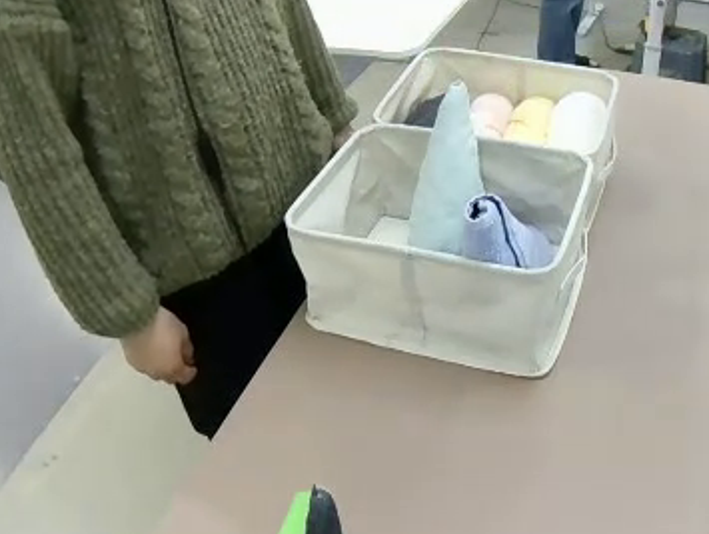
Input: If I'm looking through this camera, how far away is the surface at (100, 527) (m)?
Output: 1.620
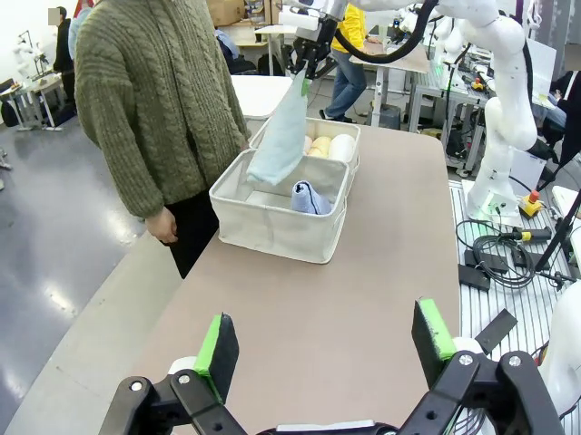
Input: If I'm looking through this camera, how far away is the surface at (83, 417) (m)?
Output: 1.134
